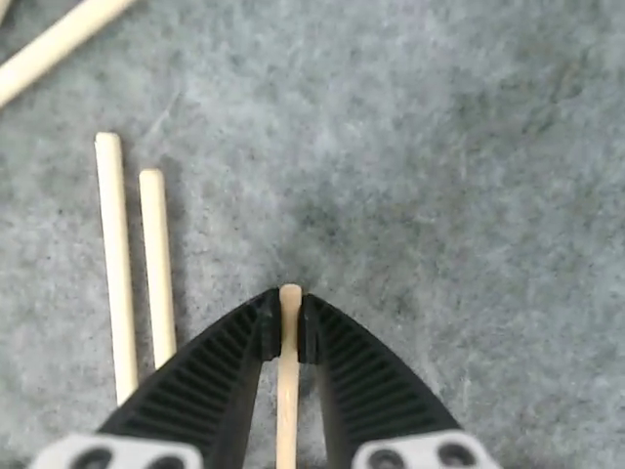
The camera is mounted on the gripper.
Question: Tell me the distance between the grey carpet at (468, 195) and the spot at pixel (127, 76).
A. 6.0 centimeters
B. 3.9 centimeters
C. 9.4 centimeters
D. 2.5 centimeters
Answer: C.

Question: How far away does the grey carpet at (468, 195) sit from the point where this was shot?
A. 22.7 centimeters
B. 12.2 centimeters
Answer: B.

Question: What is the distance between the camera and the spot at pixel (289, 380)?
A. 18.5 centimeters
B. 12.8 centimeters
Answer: B.

